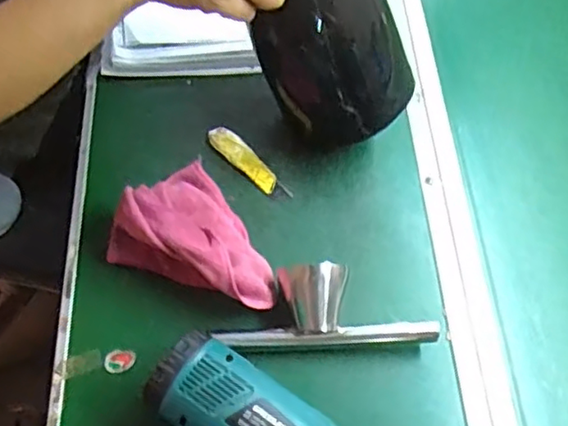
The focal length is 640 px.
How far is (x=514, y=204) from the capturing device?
25.20 inches

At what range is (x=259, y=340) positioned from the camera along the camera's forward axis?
1.735 ft

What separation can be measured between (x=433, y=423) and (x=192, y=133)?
36.4cm

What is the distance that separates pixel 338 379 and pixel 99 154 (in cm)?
32.6

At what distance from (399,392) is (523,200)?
242 millimetres

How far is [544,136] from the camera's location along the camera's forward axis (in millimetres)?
690

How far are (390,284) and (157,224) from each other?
21.7cm

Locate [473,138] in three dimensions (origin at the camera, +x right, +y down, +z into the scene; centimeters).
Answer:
(19.8, -7.7, 67.8)

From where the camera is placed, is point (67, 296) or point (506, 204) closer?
point (67, 296)

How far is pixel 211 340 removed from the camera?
48.1 centimetres

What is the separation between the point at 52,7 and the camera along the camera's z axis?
1.499ft

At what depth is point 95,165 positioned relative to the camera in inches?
25.30

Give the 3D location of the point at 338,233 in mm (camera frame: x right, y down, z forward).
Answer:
(52, 19, 609)

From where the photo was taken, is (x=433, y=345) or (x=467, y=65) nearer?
(x=433, y=345)

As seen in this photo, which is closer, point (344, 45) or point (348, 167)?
point (344, 45)

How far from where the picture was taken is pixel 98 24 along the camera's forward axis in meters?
0.47

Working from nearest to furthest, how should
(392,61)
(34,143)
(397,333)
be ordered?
(397,333) < (392,61) < (34,143)

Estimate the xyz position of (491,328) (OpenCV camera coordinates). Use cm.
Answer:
(18.2, 10.1, 56.6)

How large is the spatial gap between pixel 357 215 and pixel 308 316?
0.433 feet

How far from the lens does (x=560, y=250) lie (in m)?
0.62

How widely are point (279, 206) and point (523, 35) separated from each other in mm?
385

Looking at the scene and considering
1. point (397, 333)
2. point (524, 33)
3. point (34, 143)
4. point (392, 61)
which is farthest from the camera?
point (524, 33)

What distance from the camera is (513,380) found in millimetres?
545
